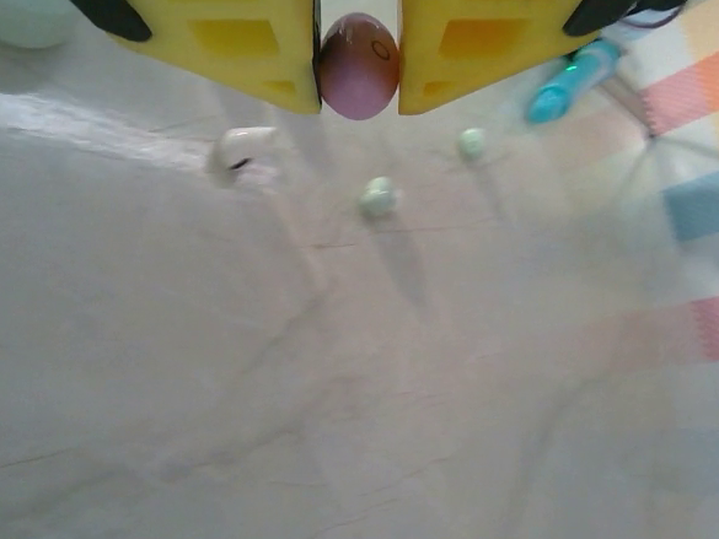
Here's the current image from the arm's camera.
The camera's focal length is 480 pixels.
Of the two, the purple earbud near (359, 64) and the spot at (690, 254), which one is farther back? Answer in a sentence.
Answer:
The farther one is the spot at (690, 254).
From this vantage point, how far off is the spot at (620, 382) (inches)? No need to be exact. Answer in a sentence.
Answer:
It's about 16 in away.
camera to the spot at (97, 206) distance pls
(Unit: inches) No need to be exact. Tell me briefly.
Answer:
Roughly 6 in from the viewpoint.
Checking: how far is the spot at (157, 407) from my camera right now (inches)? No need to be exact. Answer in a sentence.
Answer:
That's 6 in.
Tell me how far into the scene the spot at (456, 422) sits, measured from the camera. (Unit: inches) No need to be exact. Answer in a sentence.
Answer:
That's 10 in.
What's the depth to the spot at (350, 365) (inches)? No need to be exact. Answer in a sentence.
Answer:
It's roughly 9 in from the lens.
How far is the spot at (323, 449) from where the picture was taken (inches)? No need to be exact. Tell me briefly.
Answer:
8 in.
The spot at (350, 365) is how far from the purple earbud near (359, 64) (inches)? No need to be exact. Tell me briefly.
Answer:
Close to 6 in.
